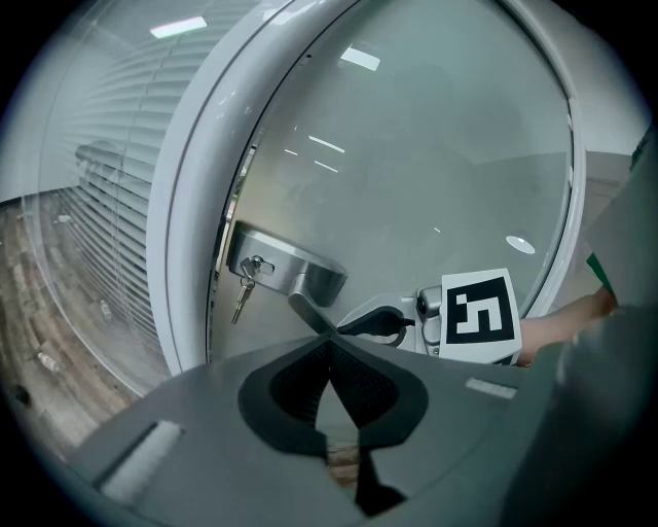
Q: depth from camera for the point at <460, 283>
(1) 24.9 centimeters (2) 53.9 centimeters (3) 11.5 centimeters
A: (3)
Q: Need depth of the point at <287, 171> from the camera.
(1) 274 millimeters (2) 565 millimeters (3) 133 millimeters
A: (3)
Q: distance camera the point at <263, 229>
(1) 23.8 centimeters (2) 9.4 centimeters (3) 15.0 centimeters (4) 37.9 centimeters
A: (3)
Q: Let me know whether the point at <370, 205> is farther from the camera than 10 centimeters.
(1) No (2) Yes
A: (2)
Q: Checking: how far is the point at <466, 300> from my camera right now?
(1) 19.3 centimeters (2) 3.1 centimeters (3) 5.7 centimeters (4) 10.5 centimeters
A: (4)
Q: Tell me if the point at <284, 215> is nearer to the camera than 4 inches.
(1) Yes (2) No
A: (2)
